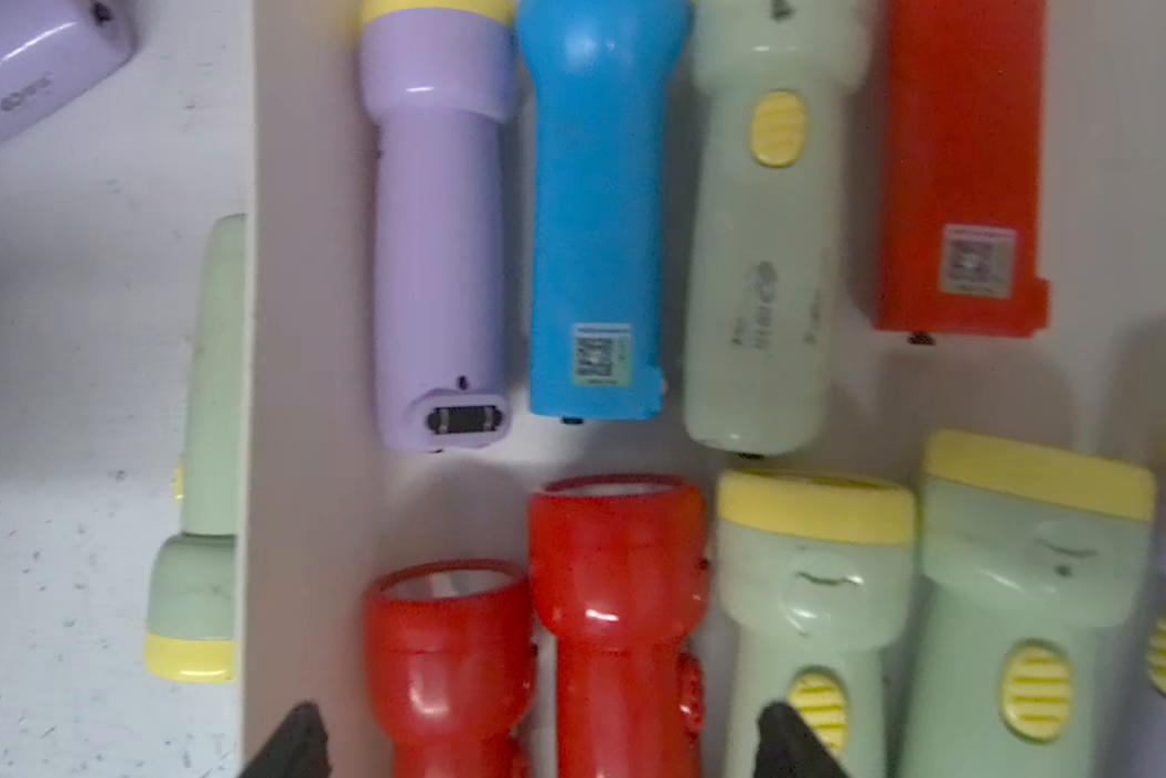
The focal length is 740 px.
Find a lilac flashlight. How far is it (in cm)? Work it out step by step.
Location: (434, 53)
Edges: (375, 211), (502, 211)
Span in pixels = 502 - 375 = 127 px
Actual span ≈ 3.5 cm
Distance = focal length · actual span / span in pixels = 740 · 3.5 / 127 = 20.4 cm
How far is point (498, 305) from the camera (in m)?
0.205
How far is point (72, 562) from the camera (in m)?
0.254
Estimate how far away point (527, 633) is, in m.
0.188
